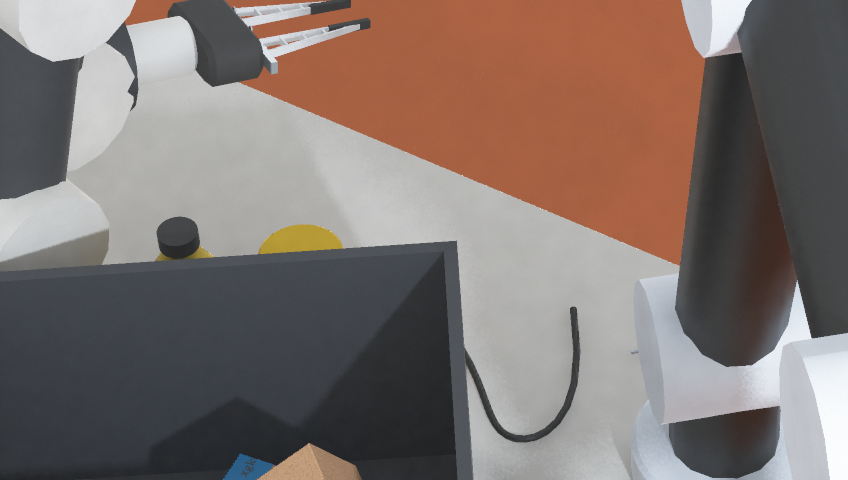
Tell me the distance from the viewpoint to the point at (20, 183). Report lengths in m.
1.94 metres
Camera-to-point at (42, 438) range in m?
2.03 metres
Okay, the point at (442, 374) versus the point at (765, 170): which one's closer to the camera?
The point at (765, 170)
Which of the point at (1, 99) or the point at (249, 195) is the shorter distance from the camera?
The point at (1, 99)
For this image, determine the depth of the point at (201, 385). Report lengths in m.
1.99 metres
